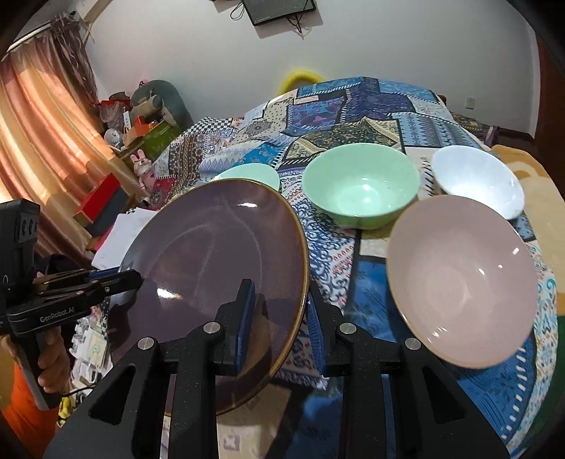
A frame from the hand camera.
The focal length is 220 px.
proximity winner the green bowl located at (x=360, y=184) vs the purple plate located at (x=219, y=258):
purple plate
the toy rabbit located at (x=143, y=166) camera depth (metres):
0.86
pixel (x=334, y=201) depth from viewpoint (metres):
0.28
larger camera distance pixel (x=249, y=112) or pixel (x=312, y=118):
pixel (x=249, y=112)
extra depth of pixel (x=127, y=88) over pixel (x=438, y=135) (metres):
0.92
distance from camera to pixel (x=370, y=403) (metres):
0.04
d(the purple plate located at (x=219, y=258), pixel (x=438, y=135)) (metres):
0.48
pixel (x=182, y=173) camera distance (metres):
0.87
